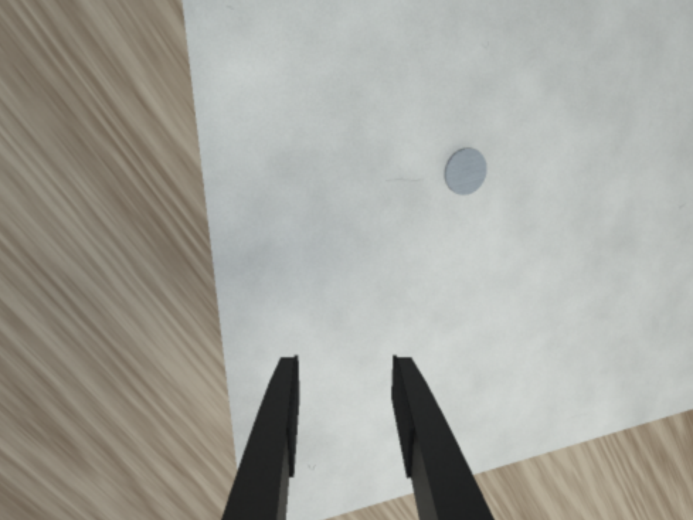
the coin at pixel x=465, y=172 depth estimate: 0.247 meters
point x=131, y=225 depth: 0.199 meters
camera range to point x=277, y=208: 0.220 meters
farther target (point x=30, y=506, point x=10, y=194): Point x=30, y=506
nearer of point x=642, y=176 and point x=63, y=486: Point x=63, y=486
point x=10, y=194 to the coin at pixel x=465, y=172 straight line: 0.200 meters
